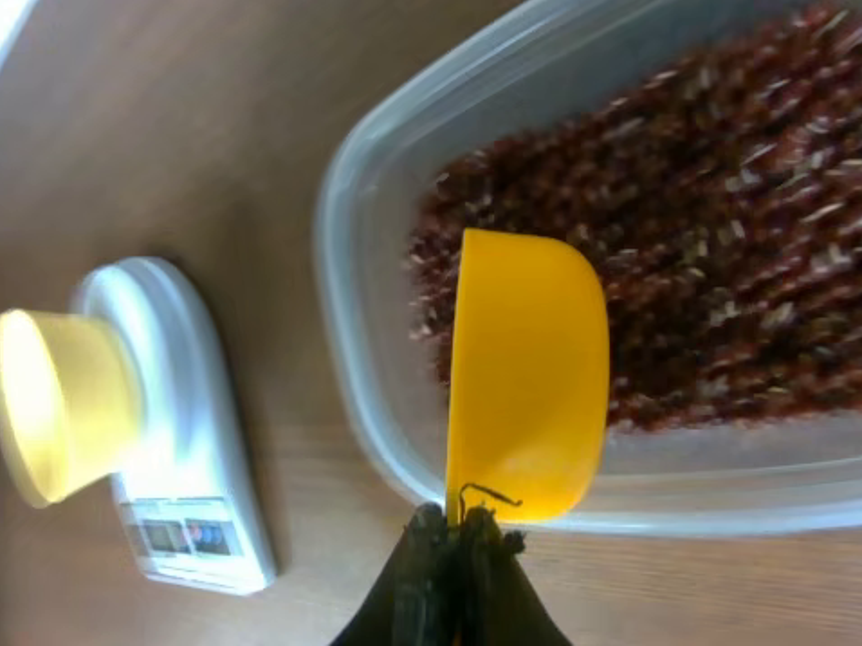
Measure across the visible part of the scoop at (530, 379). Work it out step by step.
True span ≈ 3.2 cm
Edge pixels: (451, 375), (608, 383)
Span in the image = √((608 - 451)² + (383 - 375)²) = 157 px
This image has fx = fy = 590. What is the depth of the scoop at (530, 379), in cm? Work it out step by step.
Depth = focal length × true span / span in the image = 590 × 3.2 / 157 = 12.0 cm
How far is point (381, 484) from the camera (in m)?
0.29
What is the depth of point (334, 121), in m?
0.28
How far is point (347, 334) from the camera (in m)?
0.18
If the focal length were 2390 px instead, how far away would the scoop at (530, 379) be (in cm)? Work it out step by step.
Depth = focal length × true span / span in the image = 2390 × 3.2 / 157 = 48.7 cm
